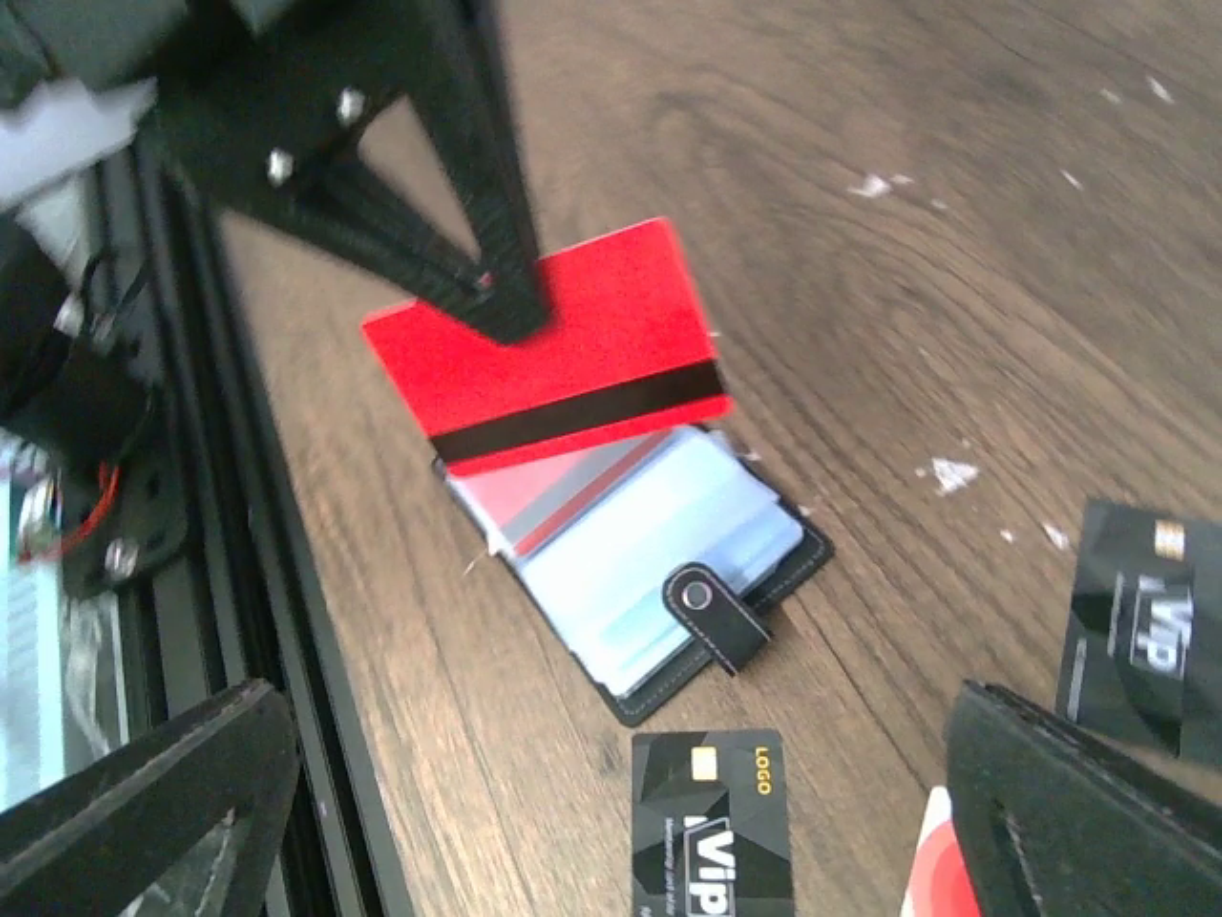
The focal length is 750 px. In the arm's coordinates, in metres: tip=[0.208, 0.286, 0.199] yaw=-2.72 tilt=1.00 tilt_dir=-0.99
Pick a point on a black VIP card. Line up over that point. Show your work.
Black VIP card: at (707, 835)
Going straight down, the gripper lands at: (748, 840)
Gap right in the image ≈ -0.013 m
Gap up in the image ≈ 0.002 m
Image right, in the arm's axes = (cos(yaw), sin(yaw)) = (cos(-2.72), sin(-2.72)) = (-0.912, -0.409)
Image up, in the arm's axes = (-sin(yaw), cos(yaw)) = (0.409, -0.912)
Move = gap right × image right + gap up × image up = -0.013 × (-0.912, -0.409) + 0.002 × (0.409, -0.912) = (0.013, 0.003) m
Goal = tip + move = (0.208, 0.286) + (0.013, 0.003) = (0.221, 0.289) m
Distance to move = √(0.013² + 0.003²) = 0.013 m
Lined up to begin with (within 0.02 m)? 0.013 < 0.02, so yes
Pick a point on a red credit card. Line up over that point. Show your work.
Red credit card: at (554, 344)
Going straight down, the gripper lands at: (748, 840)
Gap right in the image ≈ -0.026 m
Gap up in the image ≈ 0.101 m
Image right, in the arm's axes = (cos(yaw), sin(yaw)) = (cos(-2.72), sin(-2.72)) = (-0.912, -0.409)
Image up, in the arm's axes = (-sin(yaw), cos(yaw)) = (0.409, -0.912)
Move = gap right × image right + gap up × image up = -0.026 × (-0.912, -0.409) + 0.101 × (0.409, -0.912) = (0.065, -0.081) m
Goal = tip + move = (0.208, 0.286) + (0.065, -0.081) = (0.273, 0.205) m
Distance to move = √(0.065² + (-0.081)²) = 0.104 m
Lined up to begin with (within 0.02 m)? 0.104 ≥ 0.02, so no
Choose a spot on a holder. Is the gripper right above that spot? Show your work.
Holder: at (640, 554)
Going straight down, the gripper lands at: (748, 840)
Gap right in the image ≈ -0.031 m
Gap up in the image ≈ 0.098 m
Image right, in the arm's axes = (cos(yaw), sin(yaw)) = (cos(-2.72), sin(-2.72)) = (-0.912, -0.409)
Image up, in the arm's axes = (-sin(yaw), cos(yaw)) = (0.409, -0.912)
Move = gap right × image right + gap up × image up = -0.031 × (-0.912, -0.409) + 0.098 × (0.409, -0.912) = (0.068, -0.077) m
Goal = tip + move = (0.208, 0.286) + (0.068, -0.077) = (0.276, 0.209) m
Distance to move = √(0.068² + (-0.077)²) = 0.103 m
Lined up (within 0.02 m)? 0.103 ≥ 0.02, so no
